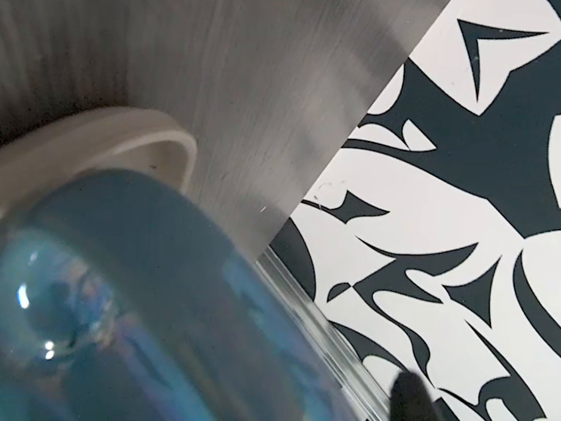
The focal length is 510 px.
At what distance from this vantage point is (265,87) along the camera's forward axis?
0.193 meters

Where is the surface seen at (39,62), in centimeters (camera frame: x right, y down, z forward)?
(-4.3, -2.6, 9.4)

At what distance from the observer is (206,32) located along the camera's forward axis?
0.125m

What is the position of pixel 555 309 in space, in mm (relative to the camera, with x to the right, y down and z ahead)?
(260, 85, 472)

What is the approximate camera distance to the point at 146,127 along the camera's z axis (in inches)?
4.46

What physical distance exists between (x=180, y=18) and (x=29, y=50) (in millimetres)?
34

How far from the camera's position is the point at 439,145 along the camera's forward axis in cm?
45.2

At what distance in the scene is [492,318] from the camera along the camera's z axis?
55.2cm

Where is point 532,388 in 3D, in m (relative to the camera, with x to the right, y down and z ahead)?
(0.278, 0.177, 0.567)

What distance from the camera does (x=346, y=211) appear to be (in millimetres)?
641

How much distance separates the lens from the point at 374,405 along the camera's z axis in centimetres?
86.4

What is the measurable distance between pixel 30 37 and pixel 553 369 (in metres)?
0.572

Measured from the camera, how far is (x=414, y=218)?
546 mm

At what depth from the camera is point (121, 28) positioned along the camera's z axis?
0.330ft
